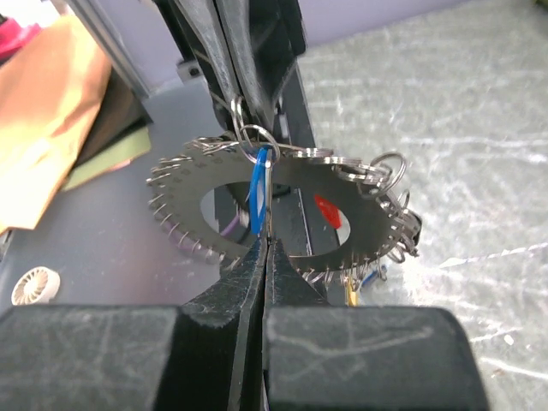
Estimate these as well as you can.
[request] From where the camera sits, does pixel 200,151 lie nearer than pixel 244,68?
[reply] no
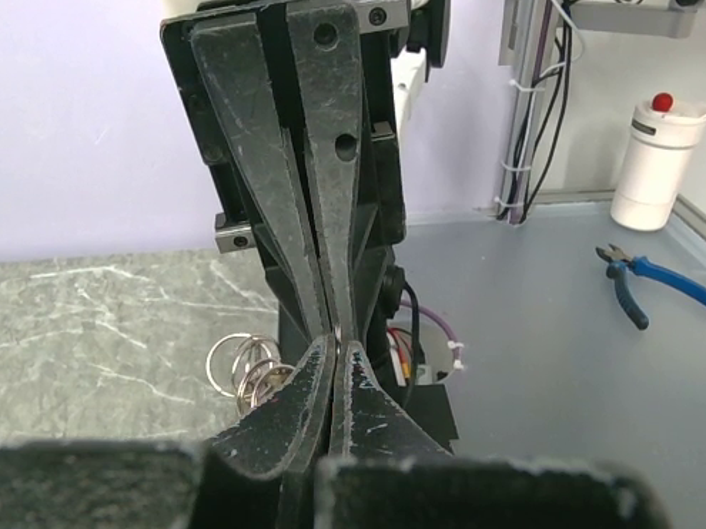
[request] From where the camera sits, does pixel 231,173 lie nearer than pixel 120,522?
[reply] no
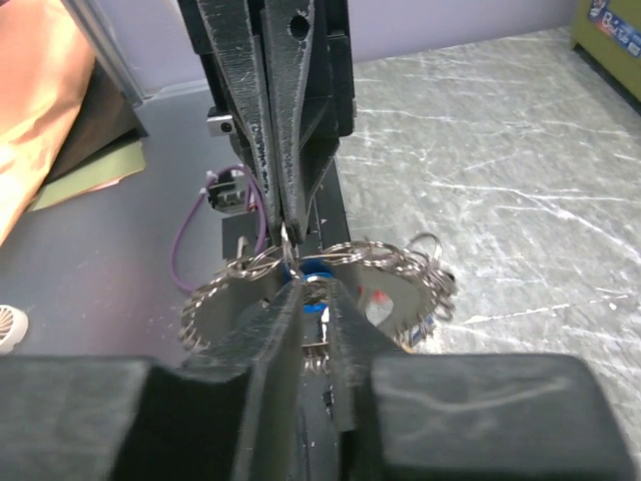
[request] From where the camera sits, does pixel 257,350 lie nearer than pixel 491,103?
[reply] yes
